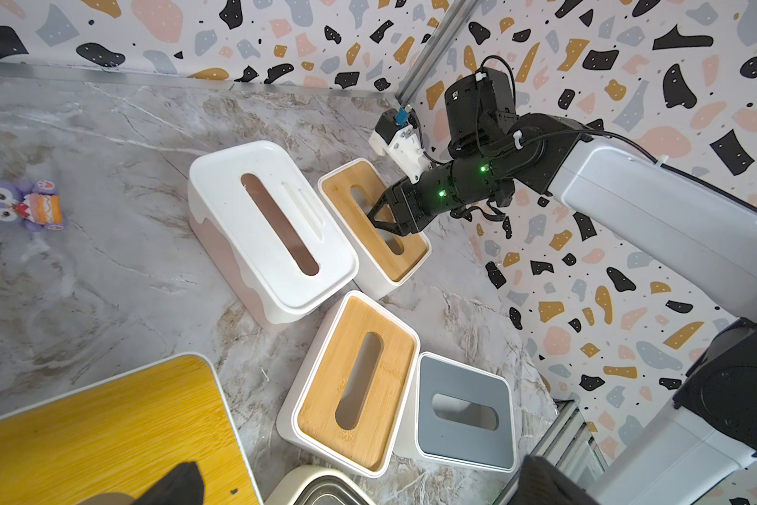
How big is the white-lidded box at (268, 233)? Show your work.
Physical span ≈ 19.0 cm
Edge pixels: (213, 153), (318, 305)
Span in pixels = √((318 - 213)² + (305 - 153)²) = 185 px
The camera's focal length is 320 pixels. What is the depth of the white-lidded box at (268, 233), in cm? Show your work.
Depth = focal length × physical span / span in pixels = 320 × 19.0 / 185 = 32.9 cm
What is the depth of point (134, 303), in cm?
34.2
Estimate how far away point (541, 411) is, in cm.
61.6
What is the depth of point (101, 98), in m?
0.40
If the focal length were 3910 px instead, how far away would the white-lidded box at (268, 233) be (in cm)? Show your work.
Depth = focal length × physical span / span in pixels = 3910 × 19.0 / 185 = 401.6 cm
